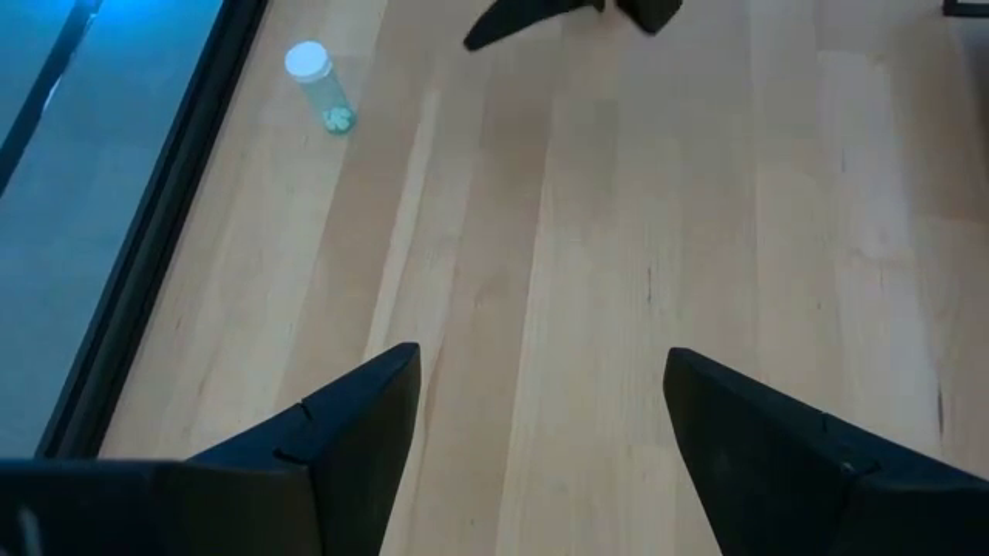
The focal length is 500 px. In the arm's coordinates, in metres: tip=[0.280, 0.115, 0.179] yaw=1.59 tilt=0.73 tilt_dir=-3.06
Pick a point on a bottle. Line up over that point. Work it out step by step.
Bottle: at (306, 59)
Spot straight below the gripper: (536, 441)
Gap right in the image ≈ -0.138 m
Gap up in the image ≈ 0.221 m
Image right, in the arm's axes = (cos(yaw), sin(yaw)) = (cos(1.59), sin(1.59)) = (-0.019, 1.000)
Image up, in the arm's axes = (-sin(yaw), cos(yaw)) = (-1.000, -0.019)
Move = gap right × image right + gap up × image up = -0.138 × (-0.019, 1.000) + 0.221 × (-1.000, -0.019) = (-0.218, -0.142) m
Target = tip + move = (0.280, 0.115) + (-0.218, -0.142) = (0.062, -0.027) m
Length of the move = √((-0.218)² + (-0.142)²) = 0.260 m
Lined up before the move (within 0.02 m)? 0.260 ≥ 0.02, so no
